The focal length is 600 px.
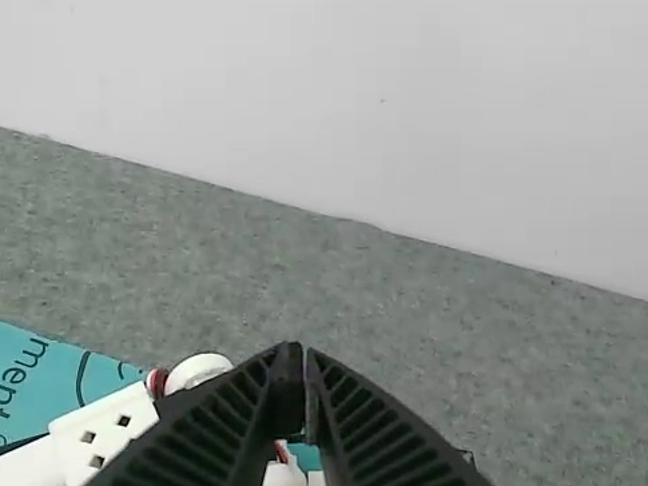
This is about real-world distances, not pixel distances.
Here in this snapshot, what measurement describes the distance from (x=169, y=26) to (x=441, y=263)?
327 millimetres

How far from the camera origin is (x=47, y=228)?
0.486 meters

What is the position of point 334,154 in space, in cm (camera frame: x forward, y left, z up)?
(56.7, -1.0, 8.3)

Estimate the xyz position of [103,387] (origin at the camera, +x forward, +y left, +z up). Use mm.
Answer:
(391, 141, -93)

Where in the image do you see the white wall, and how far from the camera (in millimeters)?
(373, 72), 516 millimeters

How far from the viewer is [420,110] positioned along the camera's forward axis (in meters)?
0.534

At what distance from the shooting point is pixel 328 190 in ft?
1.944

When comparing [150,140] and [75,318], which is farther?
[150,140]

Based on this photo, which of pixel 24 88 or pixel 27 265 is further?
pixel 24 88

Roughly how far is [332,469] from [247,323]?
0.370m

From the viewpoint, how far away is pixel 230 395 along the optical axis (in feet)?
0.380

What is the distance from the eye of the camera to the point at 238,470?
0.322 feet

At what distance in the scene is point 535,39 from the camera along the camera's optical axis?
48.8 cm

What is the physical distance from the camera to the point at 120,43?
0.517 m

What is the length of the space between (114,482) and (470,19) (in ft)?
1.545

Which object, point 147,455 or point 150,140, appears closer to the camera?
point 147,455

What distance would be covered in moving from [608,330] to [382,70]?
13.28 inches

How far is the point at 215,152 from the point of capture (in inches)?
22.65
